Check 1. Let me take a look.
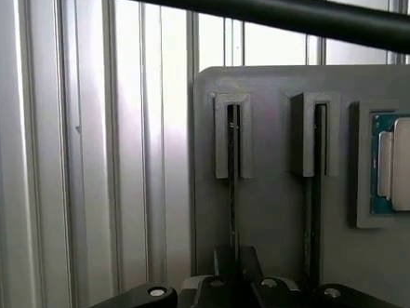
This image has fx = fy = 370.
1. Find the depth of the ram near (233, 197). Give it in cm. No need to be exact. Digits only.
17
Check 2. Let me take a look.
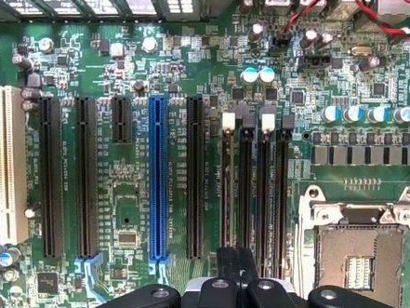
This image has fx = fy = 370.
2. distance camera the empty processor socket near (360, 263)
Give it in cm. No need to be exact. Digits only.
21
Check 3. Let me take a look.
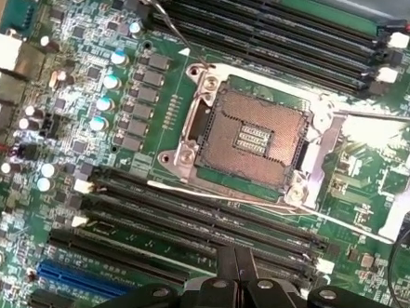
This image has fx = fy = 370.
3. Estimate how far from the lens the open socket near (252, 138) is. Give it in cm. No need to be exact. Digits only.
22
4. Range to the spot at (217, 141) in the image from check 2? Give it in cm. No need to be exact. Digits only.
21
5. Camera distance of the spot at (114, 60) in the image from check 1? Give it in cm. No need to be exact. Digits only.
18
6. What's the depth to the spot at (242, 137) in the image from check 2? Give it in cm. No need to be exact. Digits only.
20
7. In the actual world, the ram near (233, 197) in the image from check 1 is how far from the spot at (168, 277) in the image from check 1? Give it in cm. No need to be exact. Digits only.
5
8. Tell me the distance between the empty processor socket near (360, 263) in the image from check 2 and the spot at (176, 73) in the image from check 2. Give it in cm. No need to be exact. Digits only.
15
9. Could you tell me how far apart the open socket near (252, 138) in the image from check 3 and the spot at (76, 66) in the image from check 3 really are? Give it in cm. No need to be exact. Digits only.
12
